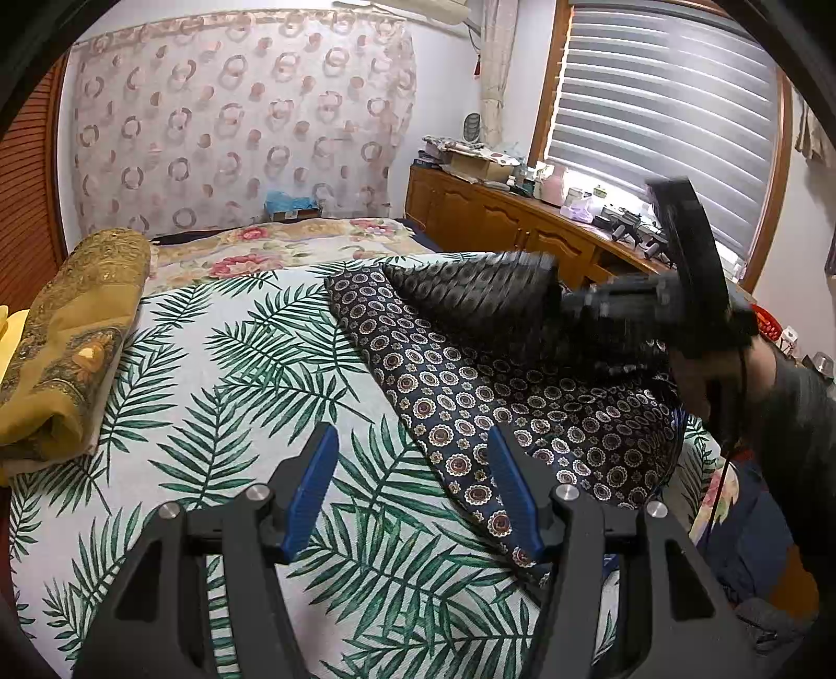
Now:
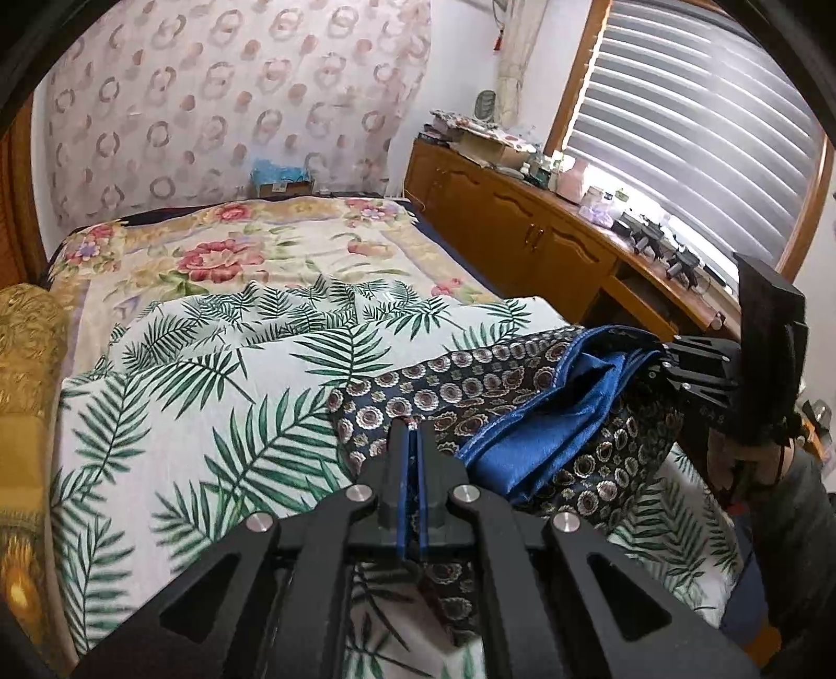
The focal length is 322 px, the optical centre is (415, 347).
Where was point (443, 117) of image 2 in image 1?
[434, 142]
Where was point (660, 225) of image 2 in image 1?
[640, 215]
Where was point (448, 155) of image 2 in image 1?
[442, 177]
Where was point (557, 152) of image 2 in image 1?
[540, 162]
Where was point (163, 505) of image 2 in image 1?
[214, 334]
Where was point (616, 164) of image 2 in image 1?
[594, 165]
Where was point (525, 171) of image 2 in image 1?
[511, 183]
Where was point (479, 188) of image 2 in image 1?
[471, 203]
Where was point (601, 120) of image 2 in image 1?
[576, 127]
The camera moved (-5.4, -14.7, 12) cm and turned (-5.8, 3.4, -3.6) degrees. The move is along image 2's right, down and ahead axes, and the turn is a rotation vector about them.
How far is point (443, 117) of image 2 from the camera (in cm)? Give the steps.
Same point in image 1: (434, 142)
Lens distortion: too large to triangulate
Estimated depth ≈ 154.6 cm
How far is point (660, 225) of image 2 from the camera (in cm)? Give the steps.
Same point in image 1: (640, 215)
Lens distortion: too large to triangulate
Estimated depth ≈ 115.9 cm
